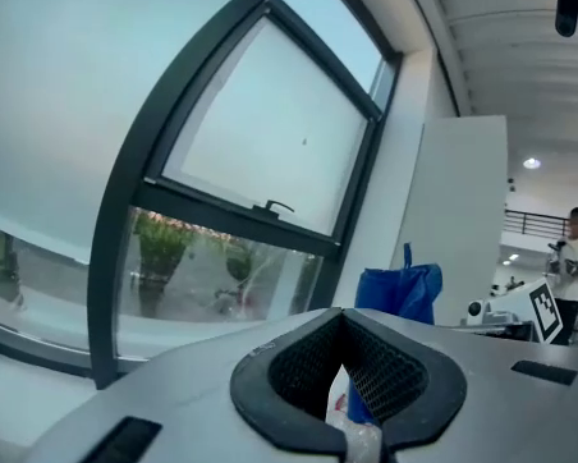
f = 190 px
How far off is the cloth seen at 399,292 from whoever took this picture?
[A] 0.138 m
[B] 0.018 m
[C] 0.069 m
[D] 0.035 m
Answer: A
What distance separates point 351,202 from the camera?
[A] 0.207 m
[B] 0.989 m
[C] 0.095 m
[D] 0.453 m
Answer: B
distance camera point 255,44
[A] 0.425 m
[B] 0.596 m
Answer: B
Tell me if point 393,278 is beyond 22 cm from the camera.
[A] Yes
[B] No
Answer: B
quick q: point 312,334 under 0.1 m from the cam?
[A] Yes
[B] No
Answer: A
